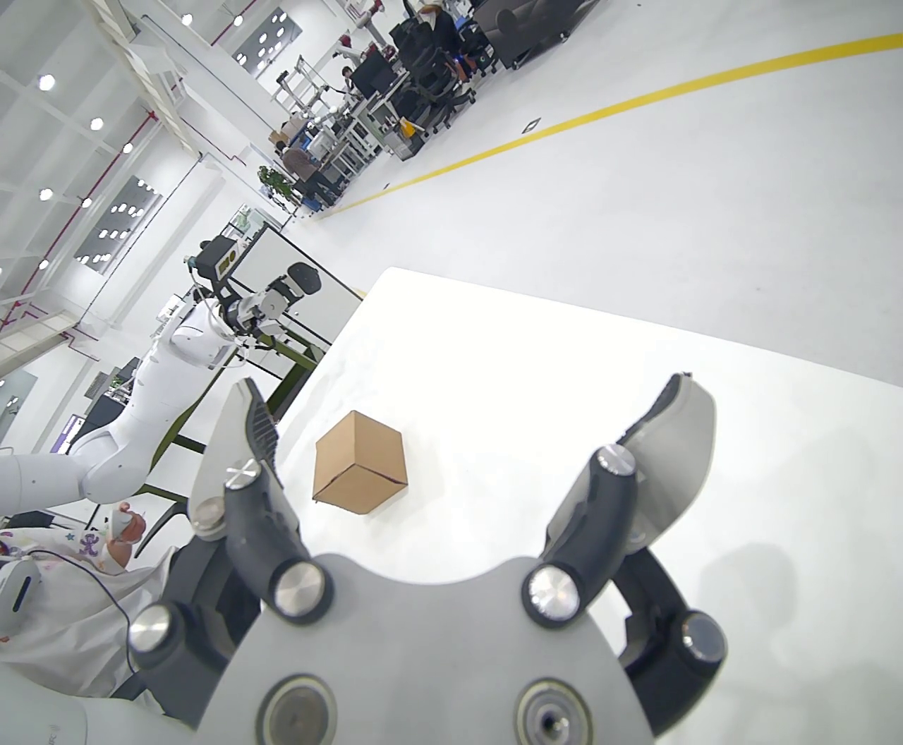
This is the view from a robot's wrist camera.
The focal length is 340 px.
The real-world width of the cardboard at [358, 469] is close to 11.1 centimeters.
